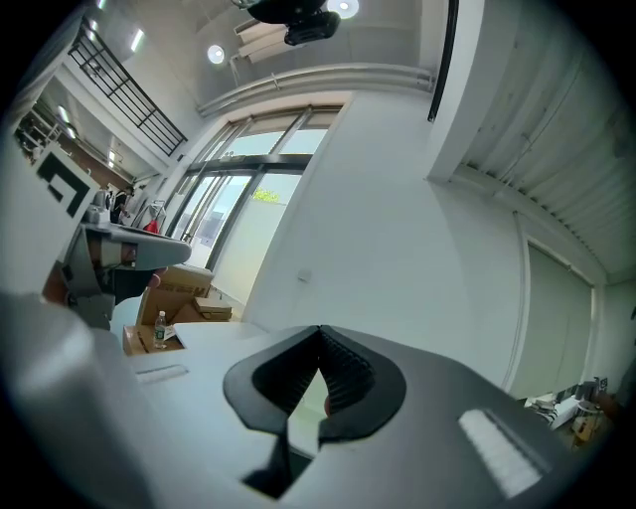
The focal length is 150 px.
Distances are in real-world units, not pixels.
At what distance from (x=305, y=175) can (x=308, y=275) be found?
3.225 ft

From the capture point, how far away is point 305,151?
6.801ft

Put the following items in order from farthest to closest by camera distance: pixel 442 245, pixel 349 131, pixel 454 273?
pixel 349 131 → pixel 442 245 → pixel 454 273

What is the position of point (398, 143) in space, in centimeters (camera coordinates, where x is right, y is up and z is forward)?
(87.5, 118.7, 133.1)

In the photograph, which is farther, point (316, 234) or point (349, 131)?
point (349, 131)

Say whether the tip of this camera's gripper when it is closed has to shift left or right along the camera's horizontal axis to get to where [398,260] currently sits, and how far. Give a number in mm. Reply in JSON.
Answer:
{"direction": "right", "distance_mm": 573}

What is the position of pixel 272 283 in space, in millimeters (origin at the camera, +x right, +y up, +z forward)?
(-362, -251, 1132)

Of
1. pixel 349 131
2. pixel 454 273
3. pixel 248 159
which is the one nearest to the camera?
pixel 454 273

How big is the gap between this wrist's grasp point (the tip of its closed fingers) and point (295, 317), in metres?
1.02

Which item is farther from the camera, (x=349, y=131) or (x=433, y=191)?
(x=349, y=131)

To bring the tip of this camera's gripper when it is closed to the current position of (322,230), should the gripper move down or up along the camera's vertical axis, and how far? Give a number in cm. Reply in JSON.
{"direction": "up", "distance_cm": 22.4}

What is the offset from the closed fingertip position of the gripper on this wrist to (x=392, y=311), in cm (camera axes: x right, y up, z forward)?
(49.0, -34.6, 79.9)

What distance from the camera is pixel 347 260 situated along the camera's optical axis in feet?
3.52

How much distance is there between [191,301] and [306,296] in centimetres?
91.5

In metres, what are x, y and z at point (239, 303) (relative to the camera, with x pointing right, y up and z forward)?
(-0.880, -0.579, 1.512)

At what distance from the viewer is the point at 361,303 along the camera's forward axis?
96.4 centimetres

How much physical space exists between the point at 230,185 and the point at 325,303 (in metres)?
2.40

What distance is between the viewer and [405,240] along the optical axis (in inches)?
40.45

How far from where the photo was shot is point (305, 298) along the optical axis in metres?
1.05

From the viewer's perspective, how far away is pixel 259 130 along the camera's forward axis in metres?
2.74

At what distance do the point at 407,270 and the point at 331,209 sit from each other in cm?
76.2

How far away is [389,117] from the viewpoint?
59.75 inches

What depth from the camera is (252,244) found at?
5.571 feet

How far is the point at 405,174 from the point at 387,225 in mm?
595

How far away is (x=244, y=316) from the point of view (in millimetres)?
1069

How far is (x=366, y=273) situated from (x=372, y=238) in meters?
0.27

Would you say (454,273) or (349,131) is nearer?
(454,273)
